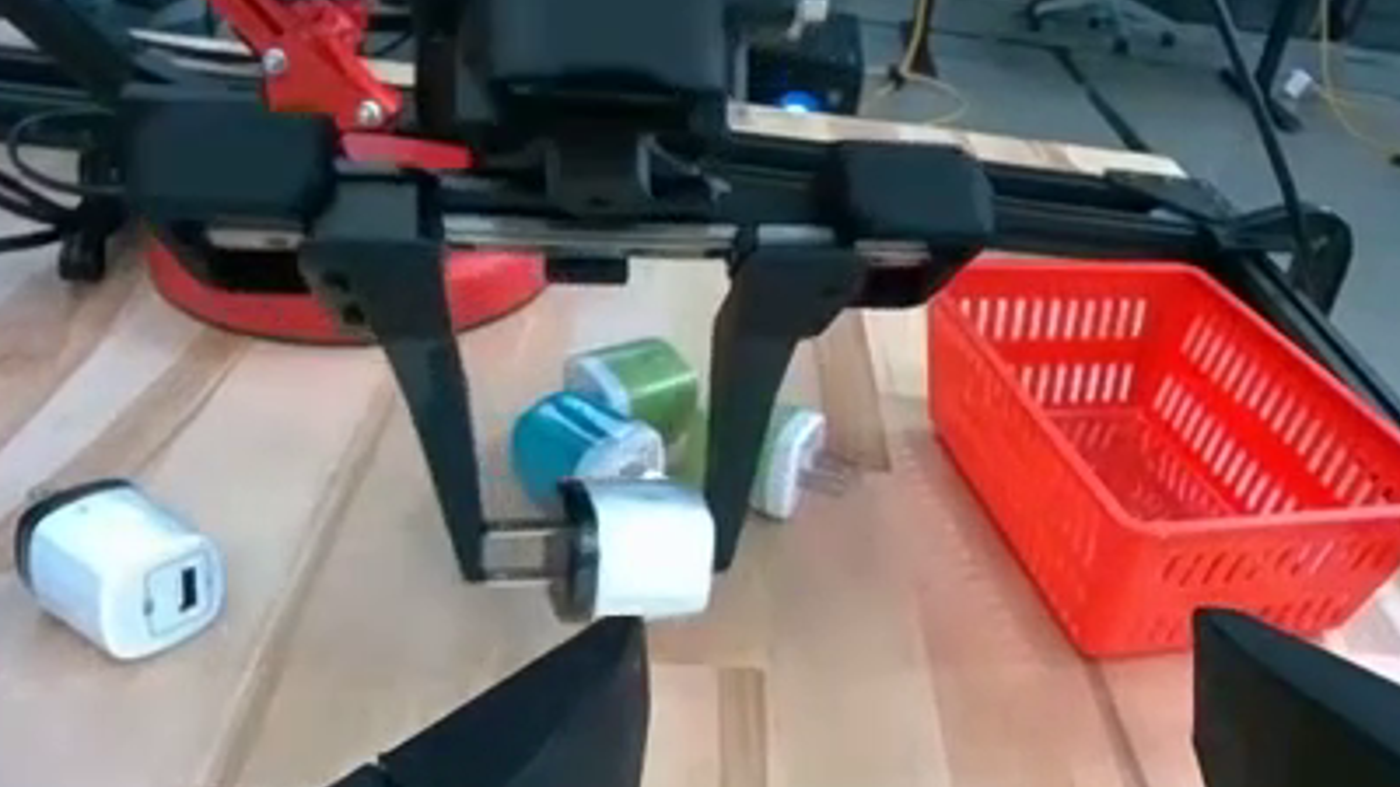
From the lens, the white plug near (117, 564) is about 25.3 centimeters away.
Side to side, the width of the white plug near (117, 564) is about 3.2 centimeters.
